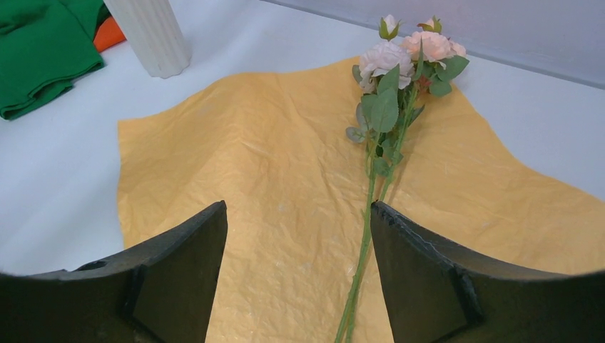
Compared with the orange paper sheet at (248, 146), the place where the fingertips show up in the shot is lower.
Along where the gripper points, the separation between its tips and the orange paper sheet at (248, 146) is 21 cm.
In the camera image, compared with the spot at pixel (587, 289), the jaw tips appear higher.
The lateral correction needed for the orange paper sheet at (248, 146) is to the left.
